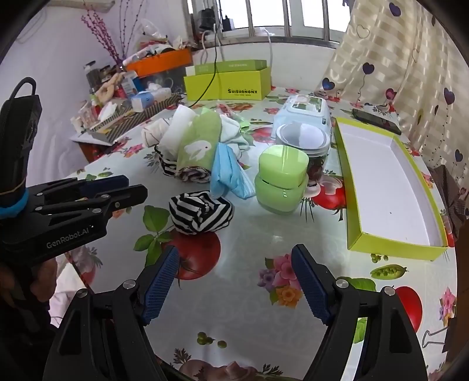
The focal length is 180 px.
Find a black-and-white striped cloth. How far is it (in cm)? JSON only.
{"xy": [194, 212], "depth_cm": 17.5}
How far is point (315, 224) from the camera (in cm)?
18.4
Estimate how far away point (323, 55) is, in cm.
41.5
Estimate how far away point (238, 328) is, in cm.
12.3
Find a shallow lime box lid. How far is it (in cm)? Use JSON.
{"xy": [230, 85], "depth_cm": 47.9}
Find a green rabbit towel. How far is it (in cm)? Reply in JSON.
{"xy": [198, 147], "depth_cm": 23.4}
